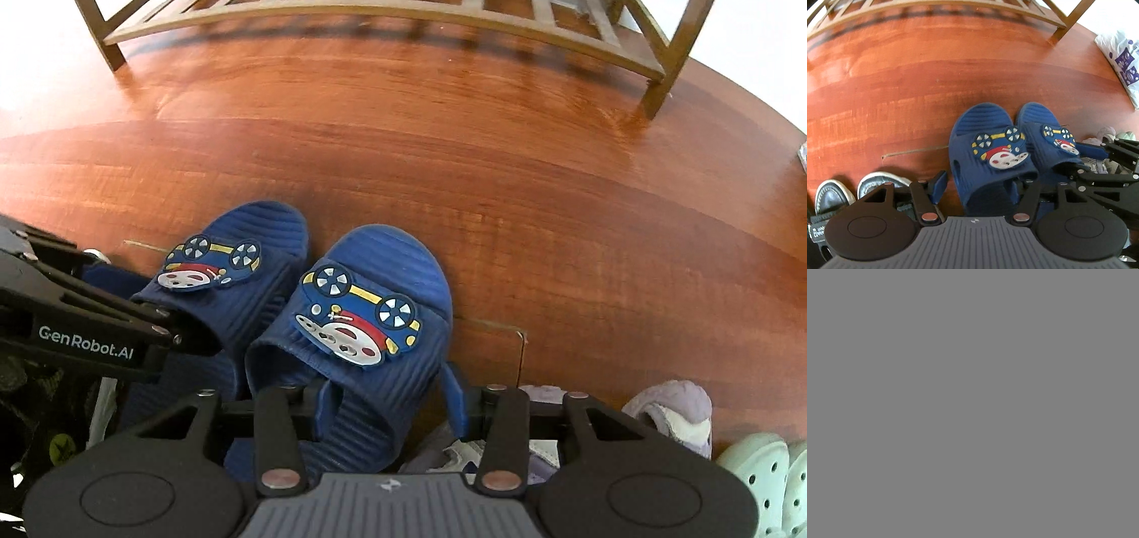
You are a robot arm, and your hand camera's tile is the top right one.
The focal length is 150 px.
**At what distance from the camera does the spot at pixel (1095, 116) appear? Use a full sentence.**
From the viewpoint of this photo, the spot at pixel (1095, 116) is 29.0 centimetres away.

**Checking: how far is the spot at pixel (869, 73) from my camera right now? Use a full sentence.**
Looking through the camera, the spot at pixel (869, 73) is about 17.4 centimetres away.

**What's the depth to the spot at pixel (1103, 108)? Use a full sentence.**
The image puts the spot at pixel (1103, 108) at a depth of 31.6 centimetres.

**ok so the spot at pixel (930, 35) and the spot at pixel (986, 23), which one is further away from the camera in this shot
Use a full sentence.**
Of the spot at pixel (930, 35) and the spot at pixel (986, 23), the more distant from the viewpoint is the spot at pixel (986, 23).

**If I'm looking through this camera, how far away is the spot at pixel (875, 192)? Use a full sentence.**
Seen from the camera, the spot at pixel (875, 192) lies at a depth of 8.0 centimetres.

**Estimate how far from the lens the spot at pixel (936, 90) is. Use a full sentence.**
Measured from the camera, the spot at pixel (936, 90) is 19.5 centimetres away.

